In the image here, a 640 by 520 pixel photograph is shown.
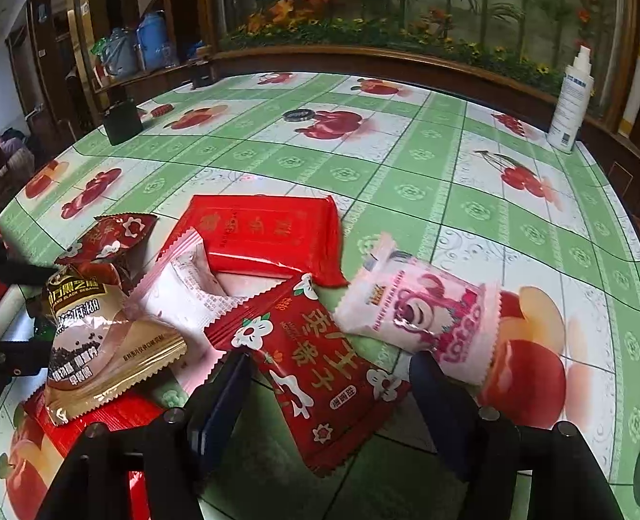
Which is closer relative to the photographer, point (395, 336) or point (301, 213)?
point (395, 336)

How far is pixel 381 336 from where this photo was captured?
11.7 centimetres

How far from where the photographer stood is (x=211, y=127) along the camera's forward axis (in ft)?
1.047

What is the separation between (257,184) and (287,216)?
0.070 metres

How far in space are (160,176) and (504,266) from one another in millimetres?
291

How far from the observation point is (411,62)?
860 millimetres

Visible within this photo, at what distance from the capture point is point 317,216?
0.164 m

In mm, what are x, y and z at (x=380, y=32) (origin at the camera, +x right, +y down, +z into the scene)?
(229, -910, 892)

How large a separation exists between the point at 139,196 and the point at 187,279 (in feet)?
0.493

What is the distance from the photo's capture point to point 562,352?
114 millimetres

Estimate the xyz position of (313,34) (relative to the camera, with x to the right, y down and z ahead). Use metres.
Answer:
(-0.036, -0.953, 0.973)

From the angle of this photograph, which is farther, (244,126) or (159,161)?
(244,126)

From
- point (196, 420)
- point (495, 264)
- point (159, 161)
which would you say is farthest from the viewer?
point (159, 161)

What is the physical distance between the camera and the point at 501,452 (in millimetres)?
51

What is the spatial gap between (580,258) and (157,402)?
0.289 meters

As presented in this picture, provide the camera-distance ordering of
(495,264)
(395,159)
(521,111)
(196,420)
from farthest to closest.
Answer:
1. (521,111)
2. (395,159)
3. (495,264)
4. (196,420)

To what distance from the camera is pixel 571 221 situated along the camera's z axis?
0.190 metres

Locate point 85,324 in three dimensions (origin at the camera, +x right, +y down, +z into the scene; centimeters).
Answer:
(-9.6, 2.4, 9.0)

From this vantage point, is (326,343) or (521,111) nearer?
(326,343)

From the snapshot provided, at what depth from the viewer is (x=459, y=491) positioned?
3.08 inches

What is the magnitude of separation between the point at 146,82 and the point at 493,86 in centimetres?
162.9

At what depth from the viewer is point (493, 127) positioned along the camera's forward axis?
0.321 metres

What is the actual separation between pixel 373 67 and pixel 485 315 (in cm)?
112.8
